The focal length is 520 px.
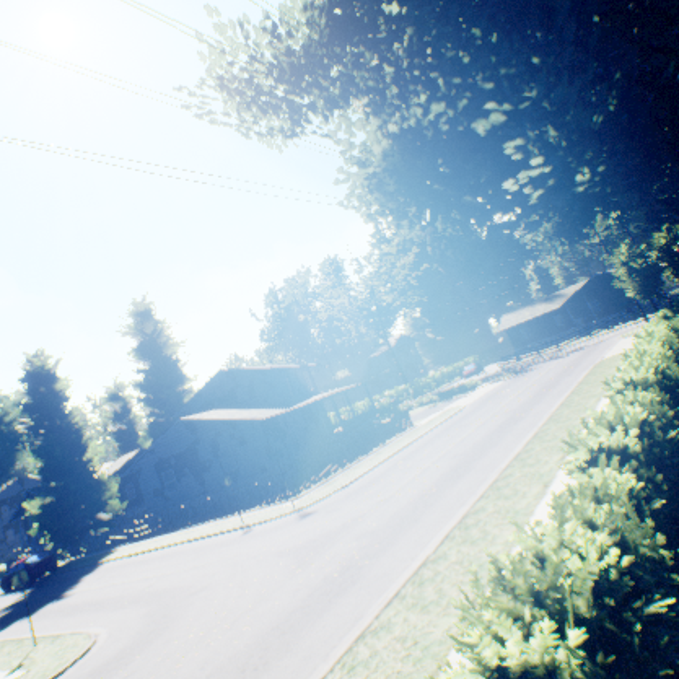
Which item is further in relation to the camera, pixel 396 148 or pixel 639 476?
pixel 396 148

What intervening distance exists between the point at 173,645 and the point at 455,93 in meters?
14.5

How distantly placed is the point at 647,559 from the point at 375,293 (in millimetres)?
70492

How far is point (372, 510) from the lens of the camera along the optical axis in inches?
744

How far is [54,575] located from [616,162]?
38335 millimetres

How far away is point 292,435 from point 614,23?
3994cm

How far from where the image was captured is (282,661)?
32.7 feet

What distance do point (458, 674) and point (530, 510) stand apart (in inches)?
318

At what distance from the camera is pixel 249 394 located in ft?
158

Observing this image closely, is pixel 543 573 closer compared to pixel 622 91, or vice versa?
pixel 543 573

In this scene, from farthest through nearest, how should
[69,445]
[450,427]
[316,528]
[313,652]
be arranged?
1. [69,445]
2. [450,427]
3. [316,528]
4. [313,652]

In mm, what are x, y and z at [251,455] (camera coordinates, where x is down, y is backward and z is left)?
(7918, -37523, 6513)

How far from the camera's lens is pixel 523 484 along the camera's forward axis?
15033mm

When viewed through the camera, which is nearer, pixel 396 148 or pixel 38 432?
pixel 396 148

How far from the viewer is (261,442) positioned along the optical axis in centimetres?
3811

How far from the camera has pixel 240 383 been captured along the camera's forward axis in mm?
48458

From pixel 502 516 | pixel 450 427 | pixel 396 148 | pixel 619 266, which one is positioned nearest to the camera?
pixel 502 516

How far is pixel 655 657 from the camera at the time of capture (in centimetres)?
572

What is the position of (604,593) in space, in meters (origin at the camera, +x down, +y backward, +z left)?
(2.72, -6.63, -2.83)

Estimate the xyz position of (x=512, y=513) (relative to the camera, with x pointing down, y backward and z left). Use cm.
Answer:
(380, -1305, -374)

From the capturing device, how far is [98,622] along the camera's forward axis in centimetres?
1744

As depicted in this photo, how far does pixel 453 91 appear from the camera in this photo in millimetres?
12633

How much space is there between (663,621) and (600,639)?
94 centimetres
